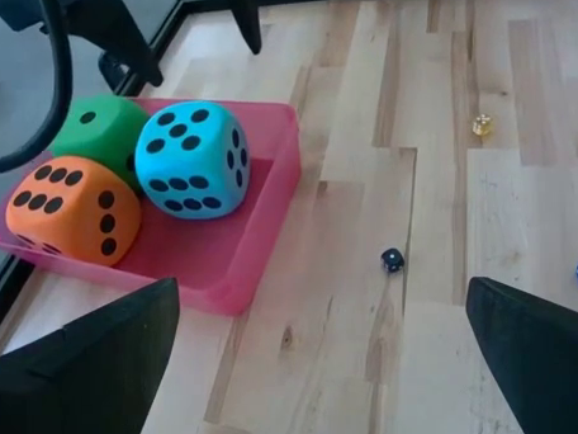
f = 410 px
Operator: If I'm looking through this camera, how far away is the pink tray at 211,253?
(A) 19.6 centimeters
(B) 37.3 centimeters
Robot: B
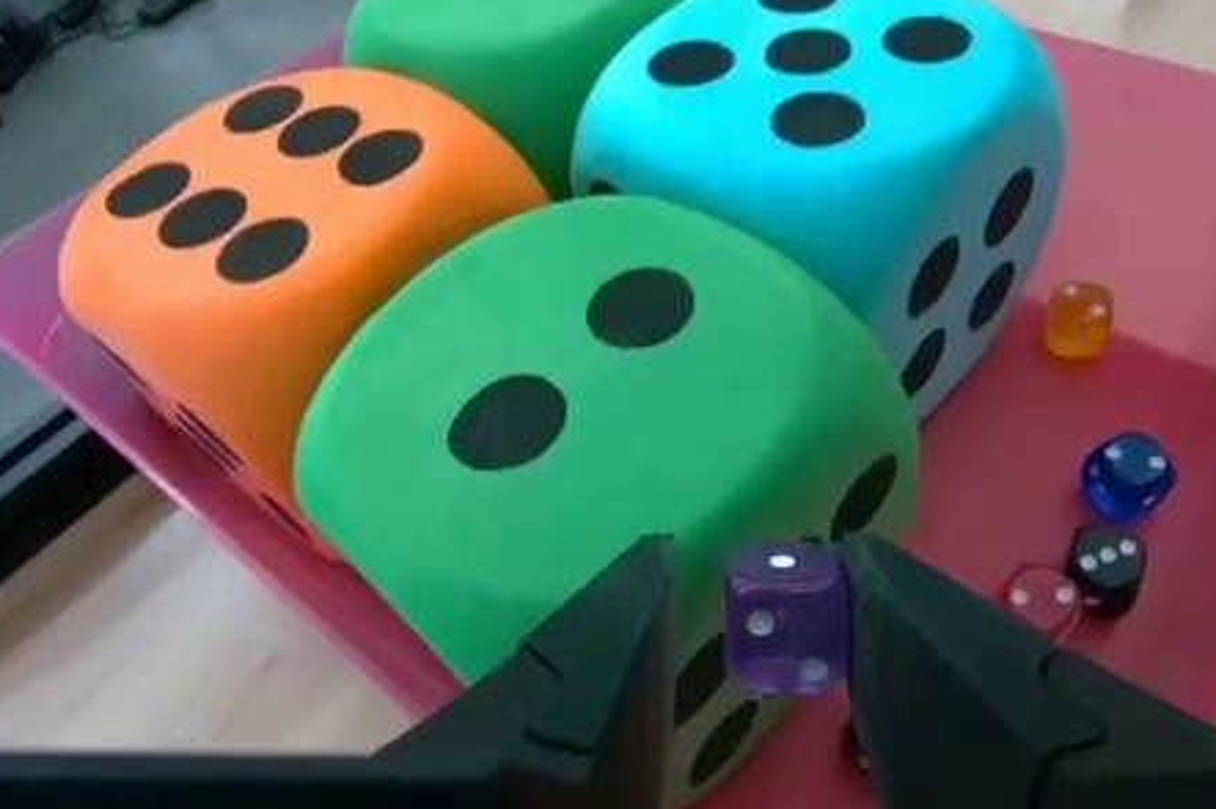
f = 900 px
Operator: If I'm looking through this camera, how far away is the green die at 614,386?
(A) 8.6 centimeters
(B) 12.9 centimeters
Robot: B
